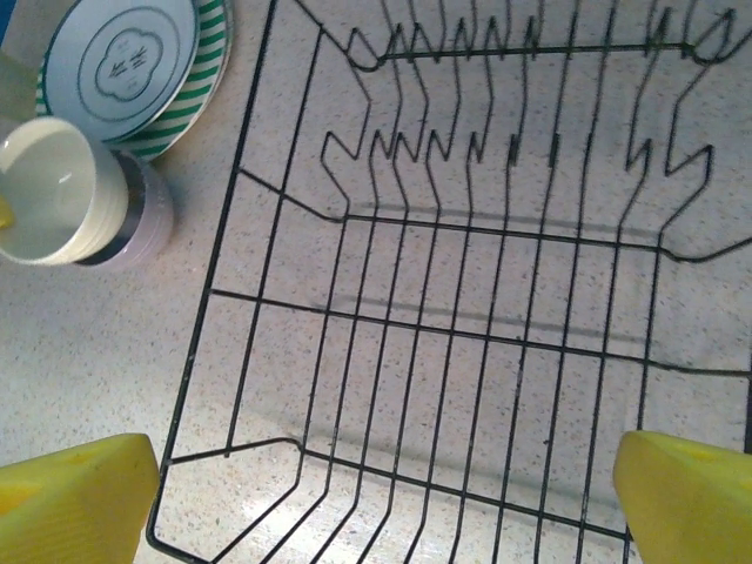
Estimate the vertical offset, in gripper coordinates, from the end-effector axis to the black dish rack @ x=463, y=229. Down: 4.4 centimetres
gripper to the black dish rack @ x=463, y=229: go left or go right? Right
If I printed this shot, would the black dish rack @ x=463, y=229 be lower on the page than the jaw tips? No
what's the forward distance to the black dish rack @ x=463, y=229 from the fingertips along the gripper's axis 26.6 centimetres
